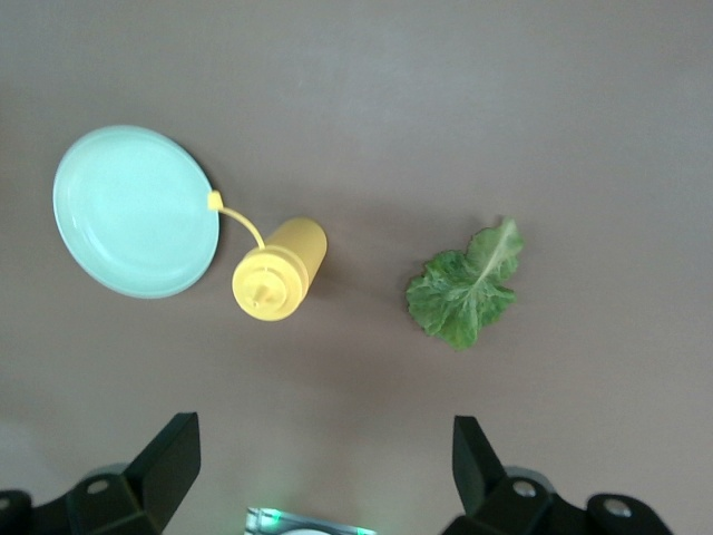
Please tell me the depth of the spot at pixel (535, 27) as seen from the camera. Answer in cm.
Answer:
44.4 cm
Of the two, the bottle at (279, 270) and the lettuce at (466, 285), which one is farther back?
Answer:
The lettuce
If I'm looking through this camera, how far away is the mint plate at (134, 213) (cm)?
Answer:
52.1 cm
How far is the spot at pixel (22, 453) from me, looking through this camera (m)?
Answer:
0.648 m
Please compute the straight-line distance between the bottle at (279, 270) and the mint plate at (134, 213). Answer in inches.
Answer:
10.6 in
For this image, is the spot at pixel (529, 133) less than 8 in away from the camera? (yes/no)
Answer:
No
